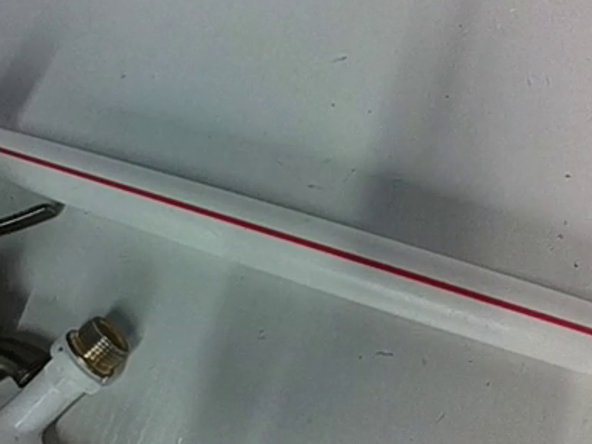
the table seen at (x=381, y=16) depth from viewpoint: 9.3 in
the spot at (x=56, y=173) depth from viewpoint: 8.1 in
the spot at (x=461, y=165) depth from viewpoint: 8.3 in
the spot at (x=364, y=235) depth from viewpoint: 7.4 in
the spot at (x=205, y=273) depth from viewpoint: 8.4 in
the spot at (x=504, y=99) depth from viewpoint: 8.5 in
